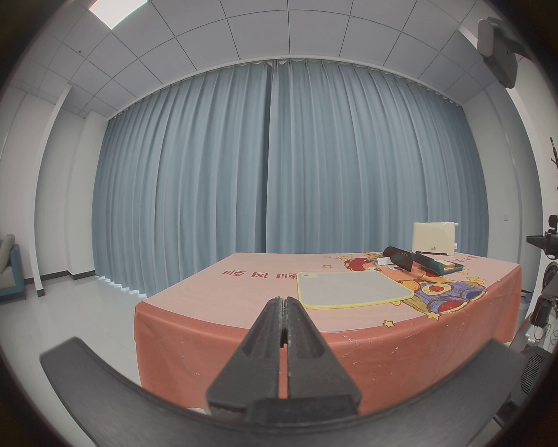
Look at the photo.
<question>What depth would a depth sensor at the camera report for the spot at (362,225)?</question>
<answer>Approximately 1183 millimetres.</answer>
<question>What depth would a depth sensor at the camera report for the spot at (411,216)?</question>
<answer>Approximately 1158 millimetres.</answer>
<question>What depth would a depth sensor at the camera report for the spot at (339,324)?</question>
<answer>Approximately 197 millimetres.</answer>
